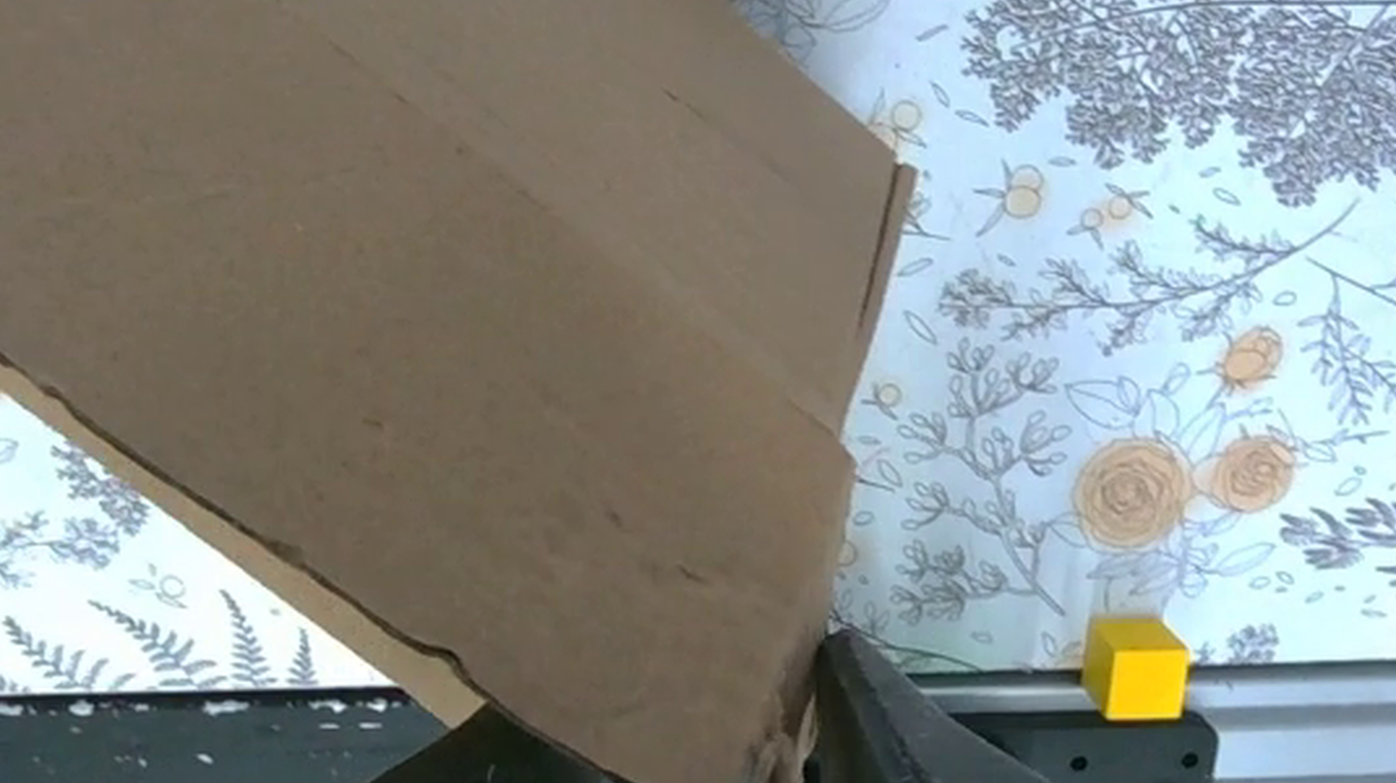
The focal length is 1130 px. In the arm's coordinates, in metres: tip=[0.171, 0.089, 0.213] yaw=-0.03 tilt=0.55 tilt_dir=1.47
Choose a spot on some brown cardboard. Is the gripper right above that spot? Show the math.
Brown cardboard: pixel (361, 197)
Going straight down, the gripper lands at: (689, 354)
Offset right in the picture ~ -0.041 m
Offset up in the picture ~ 0.058 m
Picture right, in the arm's axes = (cos(yaw), sin(yaw)) = (cos(-0.03), sin(-0.03)) = (1.000, -0.030)
Picture up, in the arm's axes = (-sin(yaw), cos(yaw)) = (0.030, 1.000)
Move = offset right * picture right + offset up * picture up = -0.041 * (1.000, -0.030) + 0.058 * (0.030, 1.000) = (-0.039, 0.059) m
New position = tip + move = (0.171, 0.089) + (-0.039, 0.059) = (0.132, 0.148) m
Distance to move = sqrt((-0.039)**2 + 0.059**2) = 0.071 m
Lined up (within 0.02 m)? 0.071 >= 0.02, so no
